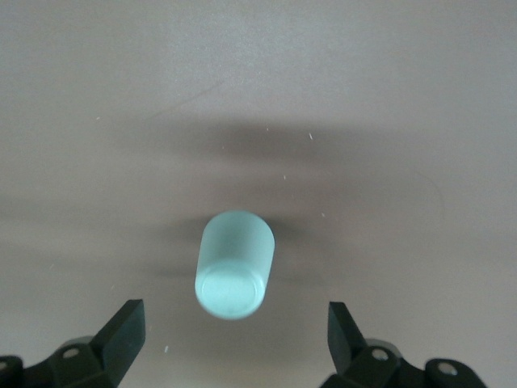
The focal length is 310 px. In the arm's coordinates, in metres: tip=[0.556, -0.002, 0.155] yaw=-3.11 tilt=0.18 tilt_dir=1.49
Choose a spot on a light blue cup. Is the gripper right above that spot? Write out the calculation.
Light blue cup: at (237, 242)
Where the gripper would land: (251, 209)
Error right in the image ≈ -0.009 m
Error up in the image ≈ -0.013 m
Image right, in the arm's axes = (cos(yaw), sin(yaw)) = (cos(-3.11), sin(-3.11)) = (-1.000, -0.032)
Image up, in the arm's axes = (-sin(yaw), cos(yaw)) = (0.032, -1.000)
Move = error right × image right + error up × image up = -0.009 × (-1.000, -0.032) + (-0.013) × (0.032, -1.000) = (0.009, 0.013) m
Target = tip + move = (0.556, -0.002) + (0.009, 0.013) = (0.565, 0.011) m
Length of the move = √(0.009² + 0.013²) = 0.016 m
Lined up (within 0.02 m)? 0.016 < 0.02, so yes
